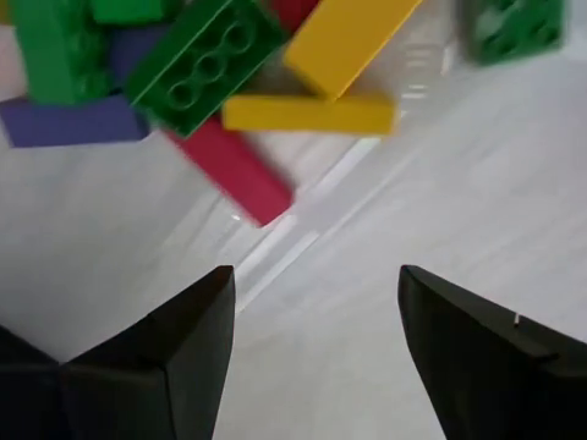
- What's the depth to the spot at 350,320? Use centimetres. Say it as you would aloud.
- Twenty-six centimetres
- How far would I have to move to get from the spot at 350,320 to the spot at 270,225 in a straight line? Use centimetres. Say it as you would aloud.
- Eight centimetres
- Guess how far the spot at 264,23 is from the lens. Use centimetres. Say it as you would aloud.
- Sixteen centimetres
